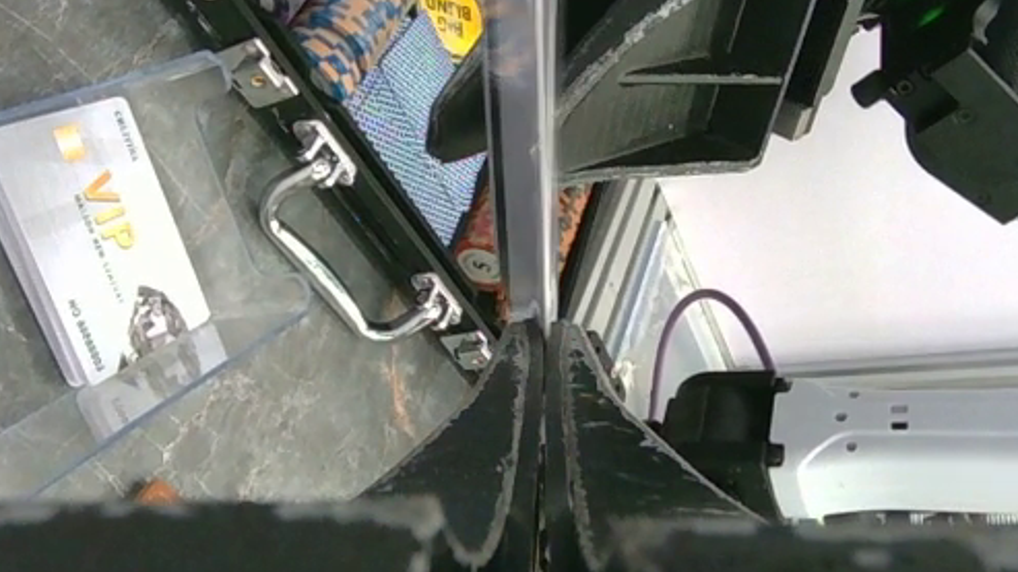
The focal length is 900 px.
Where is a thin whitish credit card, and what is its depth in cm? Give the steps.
Location: (89, 224)
Endpoints: (44, 116), (139, 358)
Size in pixels = sqrt((139 - 44)**2 + (358 - 116)**2) = 260 px
Physical size ~ 8.5 cm
Depth = focal length * physical size / size in pixels = 900 * 8.5 / 260 = 29.4 cm
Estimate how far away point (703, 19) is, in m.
0.21
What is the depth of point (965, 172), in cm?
30.3
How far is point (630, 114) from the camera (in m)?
0.20
